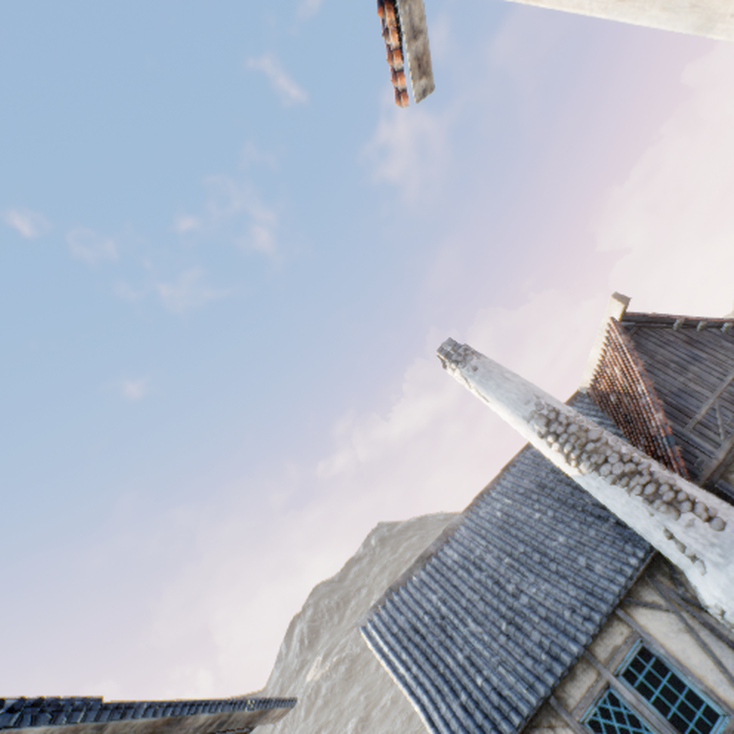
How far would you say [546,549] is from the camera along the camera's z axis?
896 cm

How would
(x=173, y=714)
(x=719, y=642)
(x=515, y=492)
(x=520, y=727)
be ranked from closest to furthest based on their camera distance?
1. (x=173, y=714)
2. (x=520, y=727)
3. (x=719, y=642)
4. (x=515, y=492)

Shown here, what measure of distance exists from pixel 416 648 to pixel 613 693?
3244 millimetres

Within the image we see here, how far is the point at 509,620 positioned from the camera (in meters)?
8.27

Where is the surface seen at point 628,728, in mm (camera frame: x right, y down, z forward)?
(3768, 5196, 6980)

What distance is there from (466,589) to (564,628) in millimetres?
2100

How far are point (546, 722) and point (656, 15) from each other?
865 cm

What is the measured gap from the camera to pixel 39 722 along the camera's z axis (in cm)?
378

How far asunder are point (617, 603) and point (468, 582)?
2711 millimetres

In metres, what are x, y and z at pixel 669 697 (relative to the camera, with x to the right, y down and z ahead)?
(4.44, 4.83, 7.08)

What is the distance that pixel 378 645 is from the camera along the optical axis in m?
9.48

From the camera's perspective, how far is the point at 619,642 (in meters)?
7.54

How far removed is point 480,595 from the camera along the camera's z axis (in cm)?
905

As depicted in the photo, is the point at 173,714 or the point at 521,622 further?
the point at 521,622

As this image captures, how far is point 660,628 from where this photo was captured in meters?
7.54

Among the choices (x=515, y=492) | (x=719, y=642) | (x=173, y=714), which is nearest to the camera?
(x=173, y=714)

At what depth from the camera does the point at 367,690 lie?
6297 centimetres

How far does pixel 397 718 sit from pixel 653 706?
52.3 m

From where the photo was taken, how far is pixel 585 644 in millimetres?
7203

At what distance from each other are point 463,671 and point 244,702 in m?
3.49

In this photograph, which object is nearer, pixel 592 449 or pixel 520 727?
pixel 520 727

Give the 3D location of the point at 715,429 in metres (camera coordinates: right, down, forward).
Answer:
(6.09, 1.08, 8.23)
